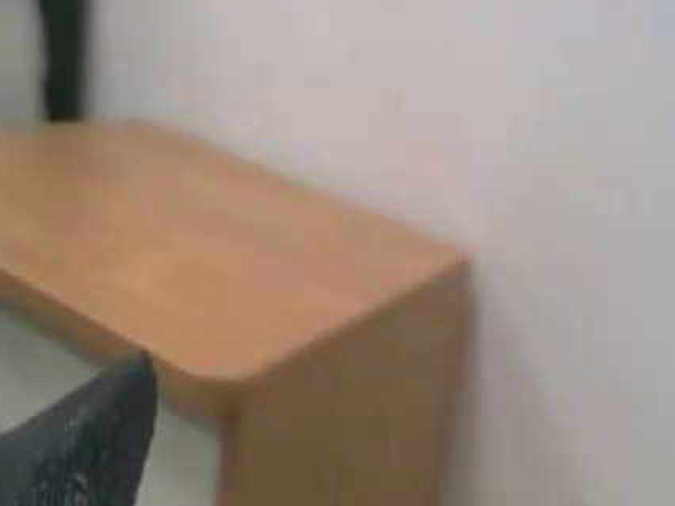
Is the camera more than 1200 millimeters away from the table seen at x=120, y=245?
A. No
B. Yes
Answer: A
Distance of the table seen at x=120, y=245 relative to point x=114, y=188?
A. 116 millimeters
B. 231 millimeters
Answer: A
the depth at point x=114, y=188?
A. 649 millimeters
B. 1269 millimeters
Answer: A
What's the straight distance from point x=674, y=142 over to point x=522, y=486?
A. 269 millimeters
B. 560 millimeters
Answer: A
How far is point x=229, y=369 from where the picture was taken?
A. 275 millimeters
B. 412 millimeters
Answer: B
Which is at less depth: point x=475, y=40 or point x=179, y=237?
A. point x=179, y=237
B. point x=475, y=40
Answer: A
